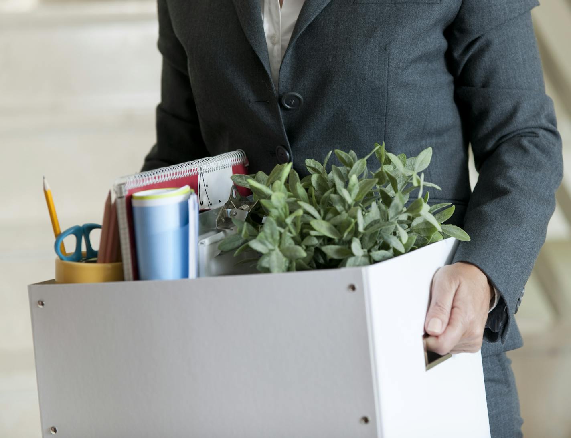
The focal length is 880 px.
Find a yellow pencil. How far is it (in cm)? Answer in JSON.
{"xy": [52, 212], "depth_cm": 87.7}
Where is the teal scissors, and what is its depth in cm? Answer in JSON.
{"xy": [79, 238], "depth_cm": 89.0}
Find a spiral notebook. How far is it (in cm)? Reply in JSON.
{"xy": [176, 175], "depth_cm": 90.8}
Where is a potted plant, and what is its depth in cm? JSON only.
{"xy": [340, 213], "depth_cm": 82.8}
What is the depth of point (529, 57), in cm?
104.3
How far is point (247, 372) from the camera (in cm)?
79.7
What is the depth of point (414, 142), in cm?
107.4
